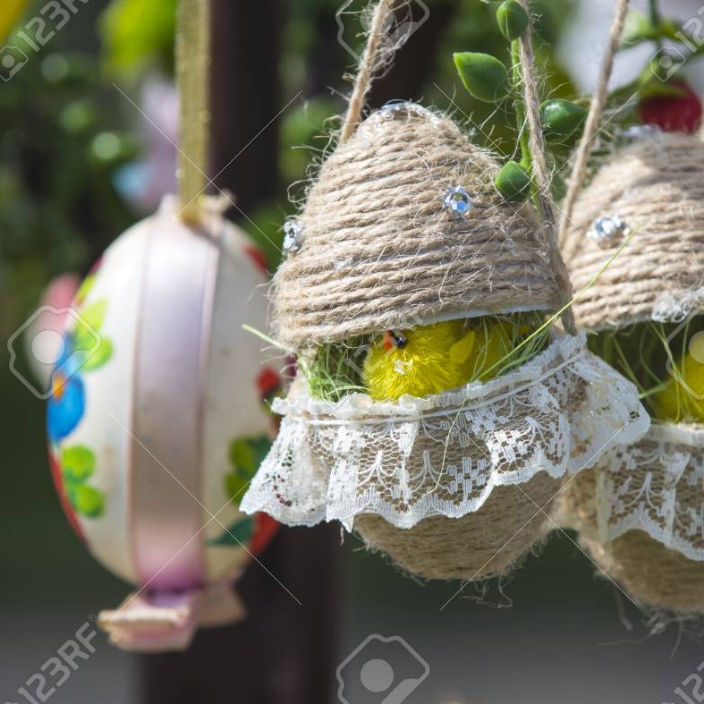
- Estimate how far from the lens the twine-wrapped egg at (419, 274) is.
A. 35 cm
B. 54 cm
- A.
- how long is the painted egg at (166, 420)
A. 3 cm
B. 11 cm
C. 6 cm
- B.
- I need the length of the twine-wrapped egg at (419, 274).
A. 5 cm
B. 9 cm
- B.
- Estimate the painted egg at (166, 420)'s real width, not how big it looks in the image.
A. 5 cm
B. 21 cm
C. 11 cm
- A.
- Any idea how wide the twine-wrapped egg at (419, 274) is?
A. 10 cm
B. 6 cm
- B.
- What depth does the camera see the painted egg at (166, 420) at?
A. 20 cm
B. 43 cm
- B.
